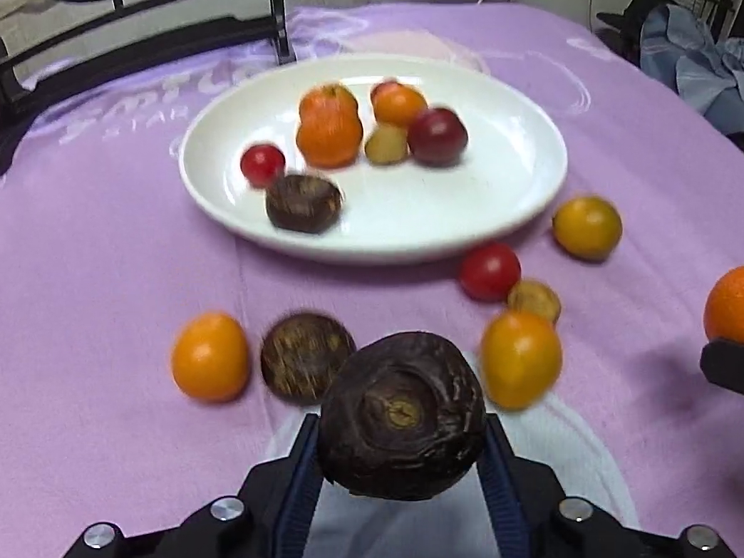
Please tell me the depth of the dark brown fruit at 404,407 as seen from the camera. Approximately 10.4 cm.
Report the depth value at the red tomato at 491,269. Depth: 21.0 cm.
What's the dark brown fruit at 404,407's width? Around 4.1 cm across.
